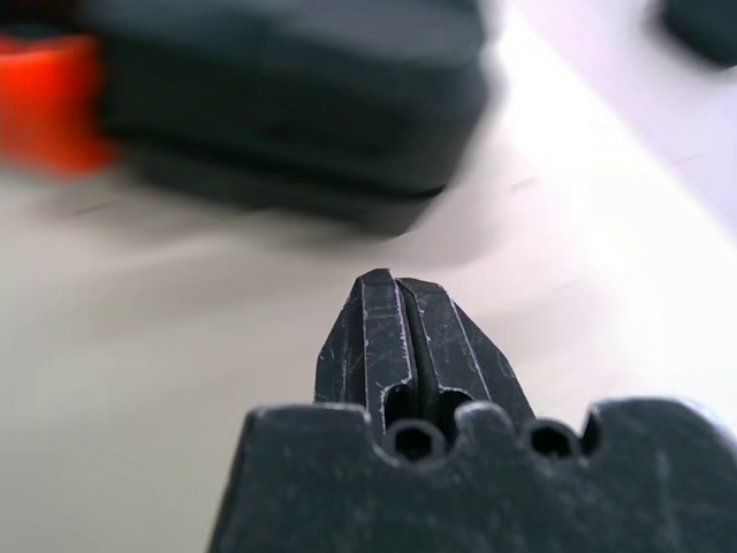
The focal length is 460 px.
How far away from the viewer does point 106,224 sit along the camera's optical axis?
0.131m

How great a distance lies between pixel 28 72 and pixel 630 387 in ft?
0.641

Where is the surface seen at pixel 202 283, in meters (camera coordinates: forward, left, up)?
(0.129, 0.046, -0.003)

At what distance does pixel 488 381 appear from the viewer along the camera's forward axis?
2.45 inches

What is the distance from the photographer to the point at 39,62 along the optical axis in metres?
0.099

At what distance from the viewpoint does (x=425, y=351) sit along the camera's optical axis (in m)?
0.067

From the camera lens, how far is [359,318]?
73 mm

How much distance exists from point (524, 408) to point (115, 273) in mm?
113

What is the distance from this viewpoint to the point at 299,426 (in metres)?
0.047

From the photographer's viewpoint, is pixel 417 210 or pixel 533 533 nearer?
pixel 533 533

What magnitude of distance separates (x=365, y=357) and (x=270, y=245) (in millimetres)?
84

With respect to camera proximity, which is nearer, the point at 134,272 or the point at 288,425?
the point at 288,425

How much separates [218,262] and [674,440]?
118 millimetres

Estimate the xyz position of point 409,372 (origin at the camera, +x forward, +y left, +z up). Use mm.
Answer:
(63, -6, -14)

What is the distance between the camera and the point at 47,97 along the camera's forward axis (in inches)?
4.08

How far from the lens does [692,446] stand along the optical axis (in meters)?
0.043

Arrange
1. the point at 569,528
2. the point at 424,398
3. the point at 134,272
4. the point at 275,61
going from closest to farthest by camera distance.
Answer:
the point at 569,528 < the point at 424,398 < the point at 275,61 < the point at 134,272

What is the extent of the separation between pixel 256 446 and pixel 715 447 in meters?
0.044

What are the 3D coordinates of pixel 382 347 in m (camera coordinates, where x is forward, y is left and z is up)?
(0.067, -0.003, -0.011)

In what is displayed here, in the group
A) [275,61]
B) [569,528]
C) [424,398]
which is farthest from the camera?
[275,61]

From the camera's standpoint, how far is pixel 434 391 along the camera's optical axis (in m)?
0.061
